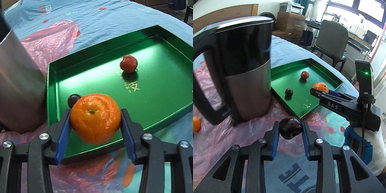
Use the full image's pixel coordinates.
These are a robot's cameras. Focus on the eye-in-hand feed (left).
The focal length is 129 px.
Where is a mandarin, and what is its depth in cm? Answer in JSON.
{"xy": [95, 117], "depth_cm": 9.3}
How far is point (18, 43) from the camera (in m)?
0.176
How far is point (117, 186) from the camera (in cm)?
11.4
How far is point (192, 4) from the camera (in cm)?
66.4
